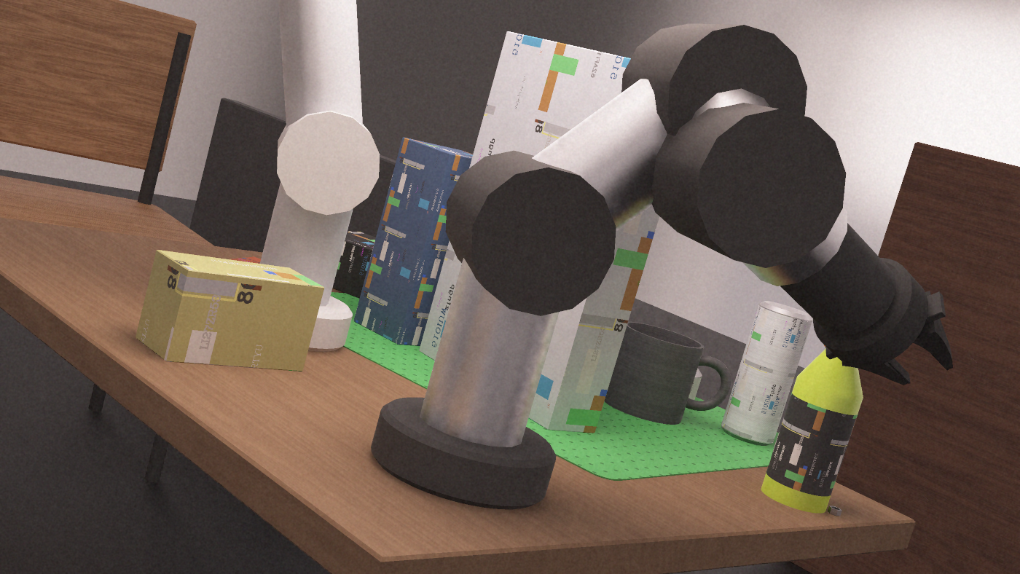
depth offset the spot at (x=368, y=245) relative to the spot at (x=554, y=427) ... 1 ft
closest to lens, the bottle at (x=814, y=435) or the can at (x=766, y=373) ... the bottle
estimated depth of the box at (x=228, y=312) ... 3 ft
range to the mug at (x=660, y=375) ... 4 ft
